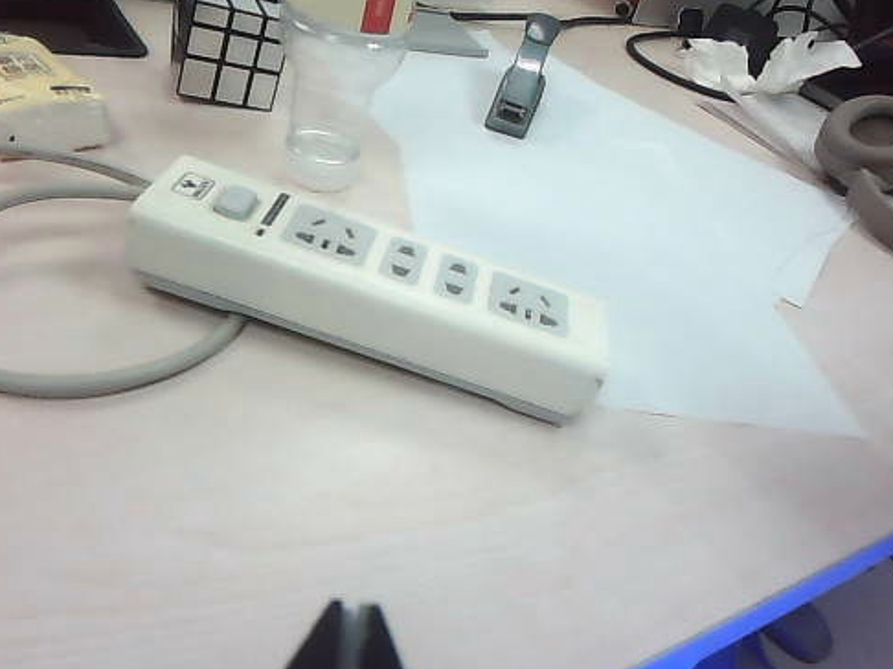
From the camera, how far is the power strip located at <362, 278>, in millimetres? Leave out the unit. 323
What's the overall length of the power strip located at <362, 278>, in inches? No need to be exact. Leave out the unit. 8
